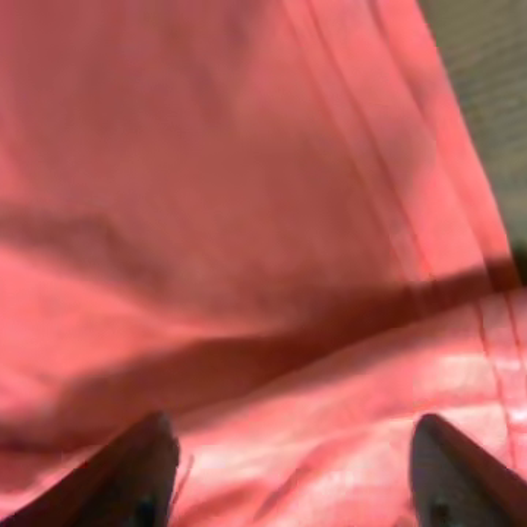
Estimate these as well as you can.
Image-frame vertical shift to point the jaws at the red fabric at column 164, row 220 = Up.
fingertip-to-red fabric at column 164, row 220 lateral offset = 40 millimetres to the left.
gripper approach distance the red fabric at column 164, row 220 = 68 millimetres.
